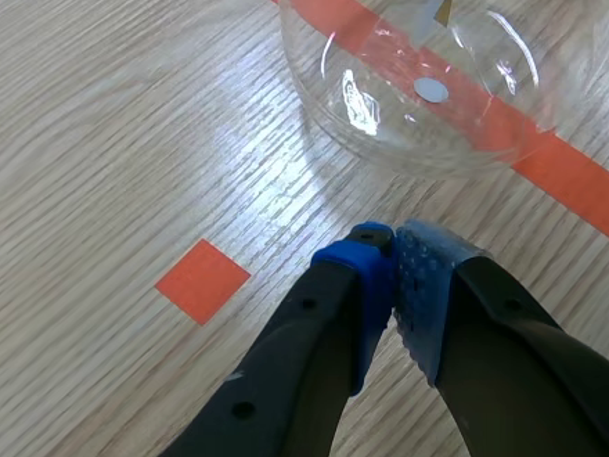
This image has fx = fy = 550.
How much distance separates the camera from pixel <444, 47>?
About 18.8 cm
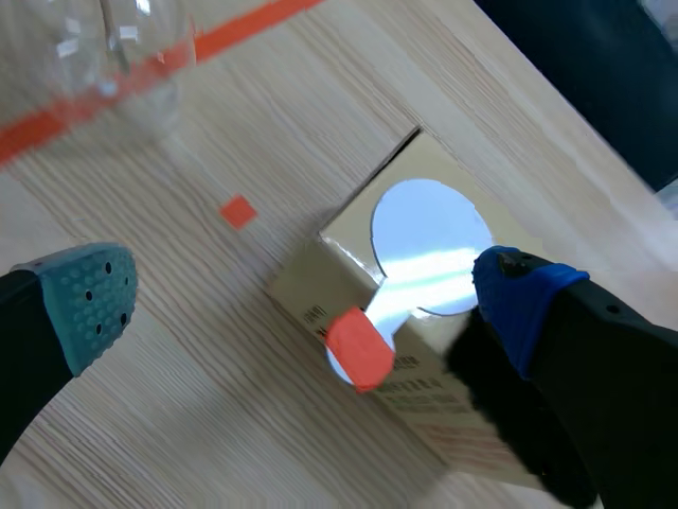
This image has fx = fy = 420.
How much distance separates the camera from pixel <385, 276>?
About 18.3 cm
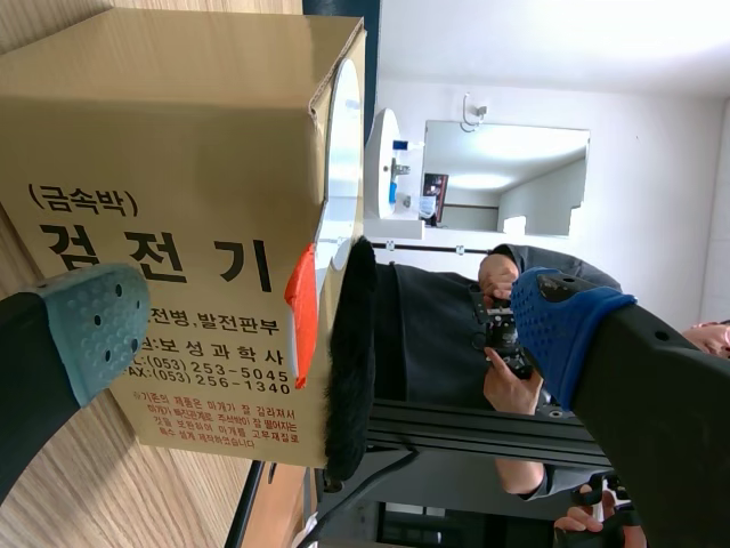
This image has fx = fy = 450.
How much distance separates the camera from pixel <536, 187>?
About 279.7 cm
